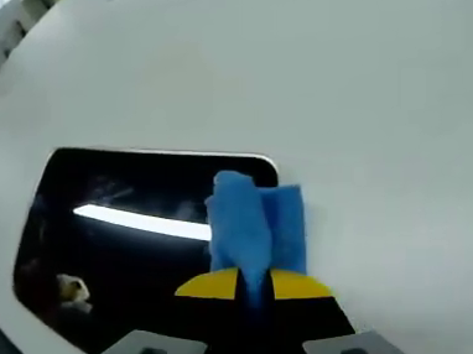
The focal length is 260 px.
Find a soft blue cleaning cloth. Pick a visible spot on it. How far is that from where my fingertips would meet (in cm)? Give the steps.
Where the fingertips would meet: at (262, 260), depth ≈ 12.8 cm
Soft blue cleaning cloth: at (255, 222), depth ≈ 10.9 cm
Ahead = object depth − fingertip depth = 10.9 − 12.8 = -1.9 cm
Right of the fingertips ≈ -0.5 cm
Down from the fingertips ≈ -2.6 cm
Straight-line distance = √(ahead² + right² + down²) = √((-1.9)² + (-0.5)² + (-2.6)²) = 3.3 cm
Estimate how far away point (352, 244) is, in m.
0.128
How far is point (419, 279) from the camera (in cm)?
10.7
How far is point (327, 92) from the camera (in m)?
0.183
